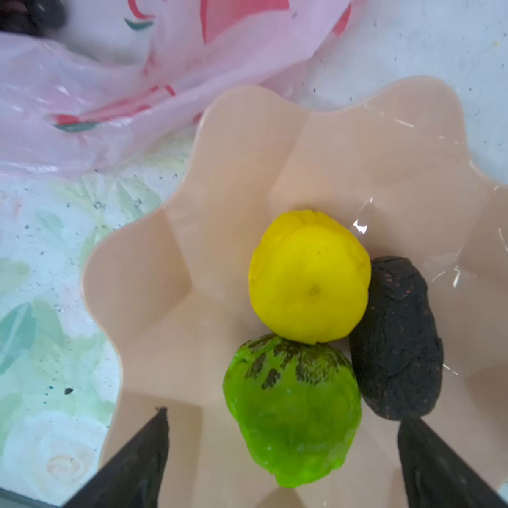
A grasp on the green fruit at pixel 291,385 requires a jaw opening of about 5.8 cm.
